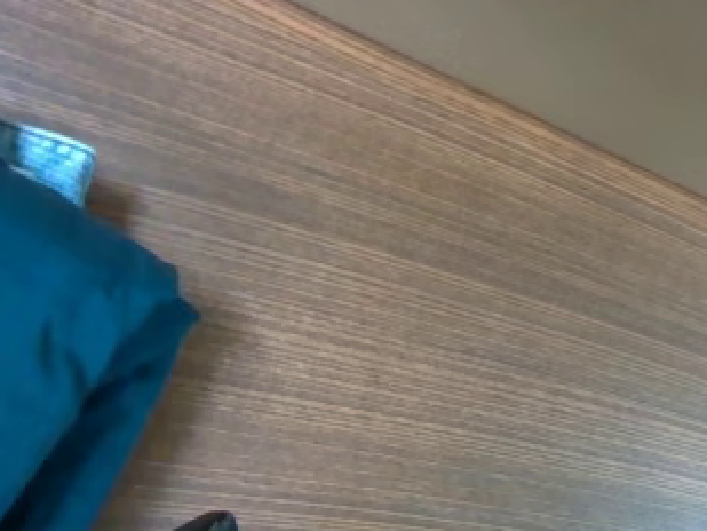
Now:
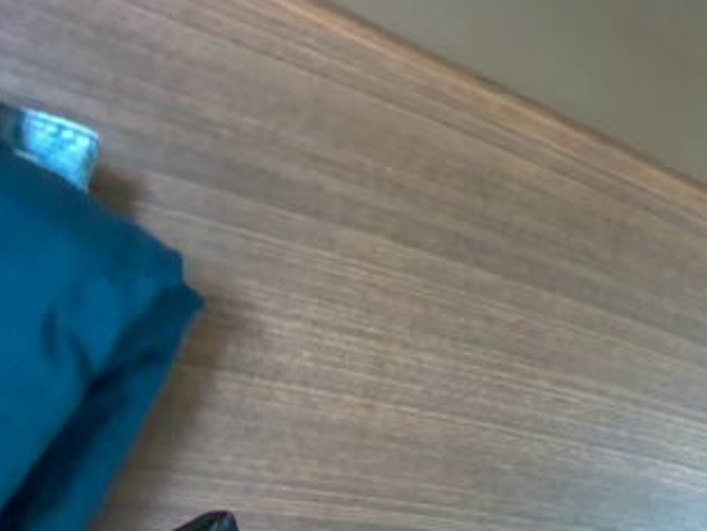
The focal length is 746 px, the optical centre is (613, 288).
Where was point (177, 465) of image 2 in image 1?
[173, 479]
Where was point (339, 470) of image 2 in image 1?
[335, 482]
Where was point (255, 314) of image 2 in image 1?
[250, 327]
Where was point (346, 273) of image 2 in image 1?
[342, 285]
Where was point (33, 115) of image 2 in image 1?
[29, 131]
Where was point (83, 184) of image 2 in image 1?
[79, 198]
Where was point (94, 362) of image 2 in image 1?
[90, 377]
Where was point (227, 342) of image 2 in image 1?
[223, 355]
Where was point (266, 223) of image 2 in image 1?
[262, 235]
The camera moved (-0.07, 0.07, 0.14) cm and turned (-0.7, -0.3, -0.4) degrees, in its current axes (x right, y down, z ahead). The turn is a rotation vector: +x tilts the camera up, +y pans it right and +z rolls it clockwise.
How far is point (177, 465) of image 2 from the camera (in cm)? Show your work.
In image 1: (173, 479)
Lens distortion: small
Without the rotation = (173, 479) rotated by (0.7, 0.3, 0.4) degrees = (178, 466)
Shift in x = 178 - 177 = 1 px, too small to triangulate
Estimated depth ~ 28.3 cm
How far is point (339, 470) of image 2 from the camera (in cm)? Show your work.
In image 1: (335, 482)
Lens distortion: small
Without the rotation = (335, 482) rotated by (0.7, 0.3, 0.4) degrees = (339, 470)
Shift in x = 339 - 339 = 0 px, too small to triangulate
Estimated depth ~ 31.4 cm
